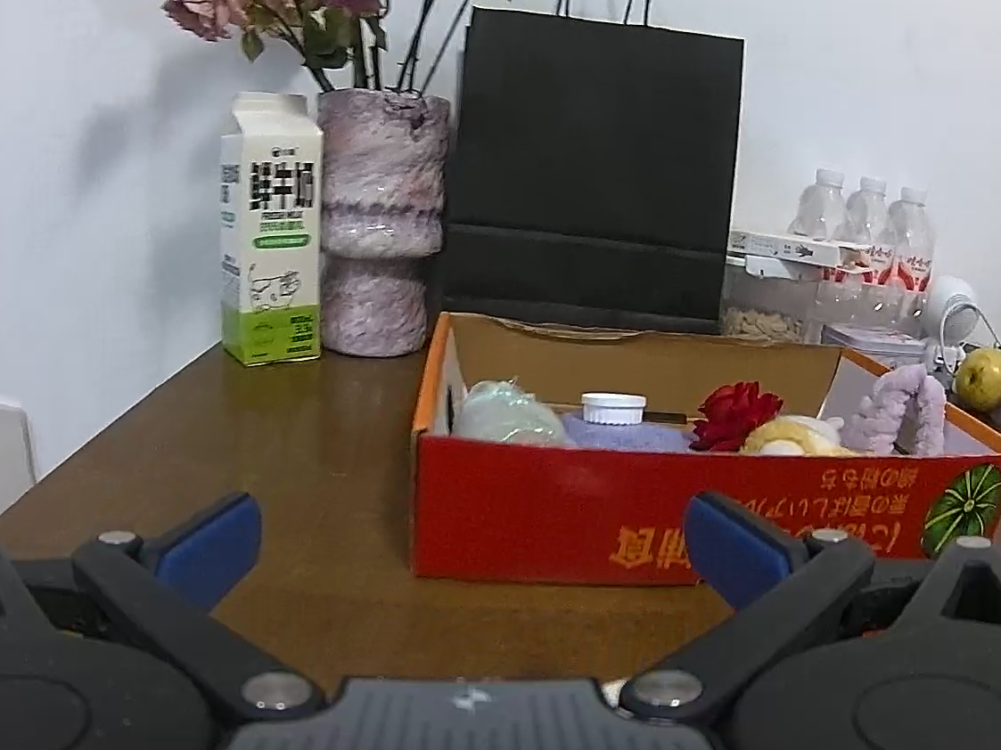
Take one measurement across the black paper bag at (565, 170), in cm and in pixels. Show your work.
Actual size: about 26.0 cm
Opposite edges: (448, 157), (734, 189)
Apparent size = sqrt((734 - 448)^2 + (189 - 157)^2) = 288 px
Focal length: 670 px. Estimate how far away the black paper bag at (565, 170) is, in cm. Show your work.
Distance = focal length * actual size / apparent size = 670 * 26.0 / 288 = 60.5 cm
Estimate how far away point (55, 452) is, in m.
0.771
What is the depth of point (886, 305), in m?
0.653
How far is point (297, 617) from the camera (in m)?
0.248
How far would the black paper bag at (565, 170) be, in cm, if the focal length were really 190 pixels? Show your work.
Distance = focal length * actual size / apparent size = 190 * 26.0 / 288 = 17.2 cm
